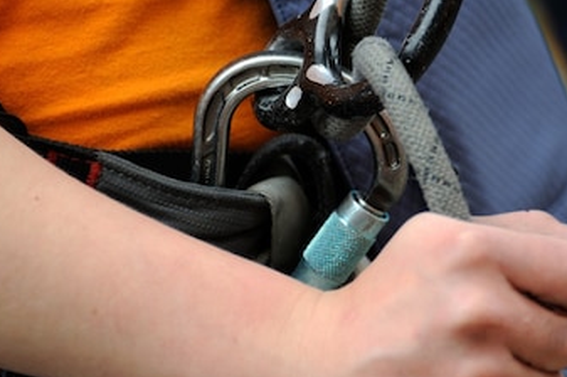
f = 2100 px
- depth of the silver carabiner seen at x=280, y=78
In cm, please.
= 70.9
